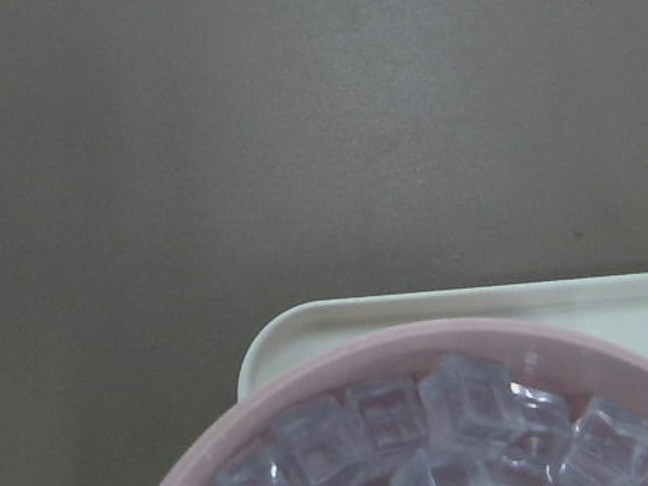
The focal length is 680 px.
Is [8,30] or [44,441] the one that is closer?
[44,441]

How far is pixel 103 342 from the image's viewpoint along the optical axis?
28.3 cm

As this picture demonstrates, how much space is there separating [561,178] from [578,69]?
0.188 feet

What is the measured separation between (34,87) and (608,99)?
26.7 centimetres

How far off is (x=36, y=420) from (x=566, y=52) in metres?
0.286

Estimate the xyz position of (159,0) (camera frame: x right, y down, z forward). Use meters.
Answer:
(-0.080, -0.117, 0.327)

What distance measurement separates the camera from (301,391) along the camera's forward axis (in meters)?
0.190

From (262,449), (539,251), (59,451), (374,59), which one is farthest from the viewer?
(374,59)

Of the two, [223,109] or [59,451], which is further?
[223,109]

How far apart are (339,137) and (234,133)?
0.048 m

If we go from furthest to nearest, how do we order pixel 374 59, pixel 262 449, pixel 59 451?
1. pixel 374 59
2. pixel 59 451
3. pixel 262 449

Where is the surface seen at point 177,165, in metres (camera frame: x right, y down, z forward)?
(-0.066, -0.035, 0.304)

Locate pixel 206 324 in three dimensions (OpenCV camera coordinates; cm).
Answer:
(-4.9, 3.4, 28.5)

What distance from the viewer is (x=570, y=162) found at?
1.008 ft

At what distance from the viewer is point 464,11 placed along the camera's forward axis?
0.328 meters

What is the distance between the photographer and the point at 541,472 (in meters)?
0.206

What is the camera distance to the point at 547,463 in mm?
206

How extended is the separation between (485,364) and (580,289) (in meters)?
0.104

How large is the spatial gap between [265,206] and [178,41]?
9.3 centimetres

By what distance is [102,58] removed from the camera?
319mm

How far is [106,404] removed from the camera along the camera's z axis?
0.905 ft

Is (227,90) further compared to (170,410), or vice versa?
(227,90)

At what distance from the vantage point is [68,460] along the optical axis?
0.886 feet
